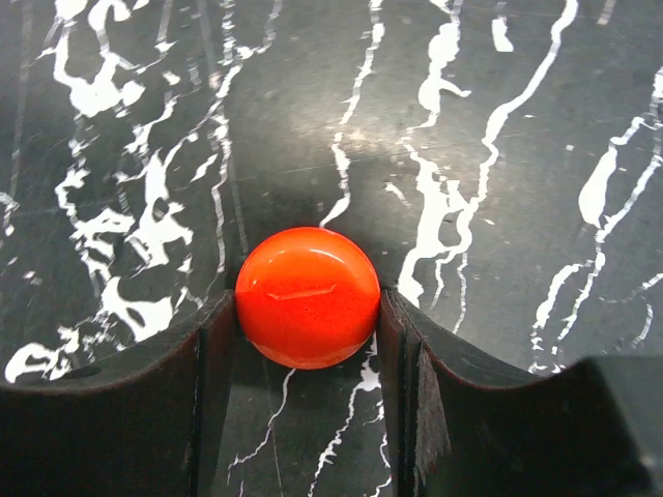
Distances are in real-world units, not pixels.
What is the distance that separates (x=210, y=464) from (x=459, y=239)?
0.356 ft

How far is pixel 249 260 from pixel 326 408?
0.070 m

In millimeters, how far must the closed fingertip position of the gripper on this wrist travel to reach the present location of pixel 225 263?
34

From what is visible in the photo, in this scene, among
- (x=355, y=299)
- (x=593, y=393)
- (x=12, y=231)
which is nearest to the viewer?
(x=593, y=393)

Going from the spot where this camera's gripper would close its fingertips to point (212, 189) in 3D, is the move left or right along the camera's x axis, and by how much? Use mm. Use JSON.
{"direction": "left", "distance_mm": 35}

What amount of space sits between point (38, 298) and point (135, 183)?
6.0cm

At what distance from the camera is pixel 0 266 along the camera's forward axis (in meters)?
0.153

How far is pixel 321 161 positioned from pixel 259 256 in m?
0.042

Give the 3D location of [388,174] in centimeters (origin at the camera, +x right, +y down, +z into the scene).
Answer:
(2.0, -2.8, 14.6)

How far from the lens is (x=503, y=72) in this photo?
0.458 ft

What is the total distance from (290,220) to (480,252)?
71mm

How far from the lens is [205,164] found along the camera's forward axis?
14.6 cm

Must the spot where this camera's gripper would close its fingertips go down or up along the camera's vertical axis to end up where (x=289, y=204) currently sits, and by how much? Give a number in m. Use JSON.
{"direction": "up", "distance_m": 0.034}

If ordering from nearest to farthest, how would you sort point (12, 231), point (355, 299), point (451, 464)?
point (451, 464) → point (355, 299) → point (12, 231)

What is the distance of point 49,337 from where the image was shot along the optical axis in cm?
15.8

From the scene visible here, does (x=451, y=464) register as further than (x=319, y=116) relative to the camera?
No

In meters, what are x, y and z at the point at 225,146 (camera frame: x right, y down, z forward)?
(-0.038, -0.038, 0.145)

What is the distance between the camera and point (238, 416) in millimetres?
163

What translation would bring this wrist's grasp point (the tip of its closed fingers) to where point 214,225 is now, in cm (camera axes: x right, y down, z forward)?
(-3.5, -2.7, 0.0)

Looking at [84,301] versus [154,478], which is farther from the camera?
[84,301]

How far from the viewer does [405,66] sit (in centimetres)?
14.0

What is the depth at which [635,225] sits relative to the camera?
0.148 meters

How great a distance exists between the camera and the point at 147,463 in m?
0.069

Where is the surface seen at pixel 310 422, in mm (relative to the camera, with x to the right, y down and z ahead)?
(-9, 68, 163)

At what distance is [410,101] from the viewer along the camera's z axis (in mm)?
142

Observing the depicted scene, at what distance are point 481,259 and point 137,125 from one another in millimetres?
134
